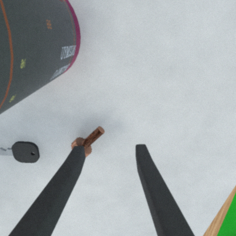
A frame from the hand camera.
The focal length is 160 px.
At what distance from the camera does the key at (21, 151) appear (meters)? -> 0.162 meters
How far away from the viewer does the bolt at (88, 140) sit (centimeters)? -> 14.5 centimeters
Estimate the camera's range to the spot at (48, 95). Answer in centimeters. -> 14.1 centimeters
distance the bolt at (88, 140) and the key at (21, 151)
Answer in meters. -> 0.072 meters
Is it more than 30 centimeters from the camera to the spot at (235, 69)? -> No
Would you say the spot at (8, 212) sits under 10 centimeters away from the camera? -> No
